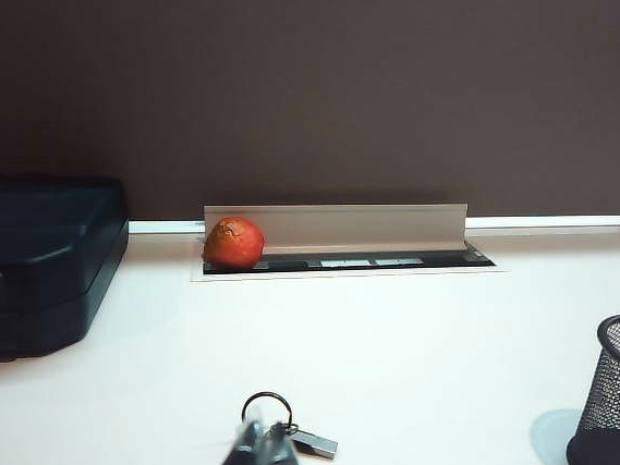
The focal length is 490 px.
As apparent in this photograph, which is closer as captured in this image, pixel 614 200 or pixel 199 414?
pixel 199 414

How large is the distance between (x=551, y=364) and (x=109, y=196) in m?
0.487

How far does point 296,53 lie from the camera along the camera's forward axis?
626 millimetres

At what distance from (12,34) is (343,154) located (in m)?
0.418

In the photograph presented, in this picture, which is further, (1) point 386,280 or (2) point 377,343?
(1) point 386,280

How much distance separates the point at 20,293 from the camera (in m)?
0.394

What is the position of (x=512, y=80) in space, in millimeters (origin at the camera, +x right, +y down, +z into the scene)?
(277, -208, 683)

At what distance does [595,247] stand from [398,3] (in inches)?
17.54

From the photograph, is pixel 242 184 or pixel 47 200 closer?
pixel 47 200

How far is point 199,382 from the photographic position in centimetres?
39.6

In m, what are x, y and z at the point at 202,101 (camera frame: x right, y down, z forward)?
(-0.136, -0.165, 0.630)

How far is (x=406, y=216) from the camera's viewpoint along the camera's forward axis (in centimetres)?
70.0

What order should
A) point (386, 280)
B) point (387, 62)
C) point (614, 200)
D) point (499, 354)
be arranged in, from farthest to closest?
1. point (614, 200)
2. point (387, 62)
3. point (386, 280)
4. point (499, 354)

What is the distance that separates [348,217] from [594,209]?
41.2 centimetres

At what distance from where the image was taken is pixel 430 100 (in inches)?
26.63

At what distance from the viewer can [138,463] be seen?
31.7 cm

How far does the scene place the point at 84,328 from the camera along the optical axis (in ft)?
1.462

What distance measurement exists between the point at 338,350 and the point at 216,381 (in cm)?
11.4

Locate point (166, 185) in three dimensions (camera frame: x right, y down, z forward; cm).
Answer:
(-19.2, -6.2, 66.3)

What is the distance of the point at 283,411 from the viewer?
0.368 metres

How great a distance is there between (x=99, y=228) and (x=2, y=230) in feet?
0.278

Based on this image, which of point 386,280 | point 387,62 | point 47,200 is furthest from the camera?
point 387,62

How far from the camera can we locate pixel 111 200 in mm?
563
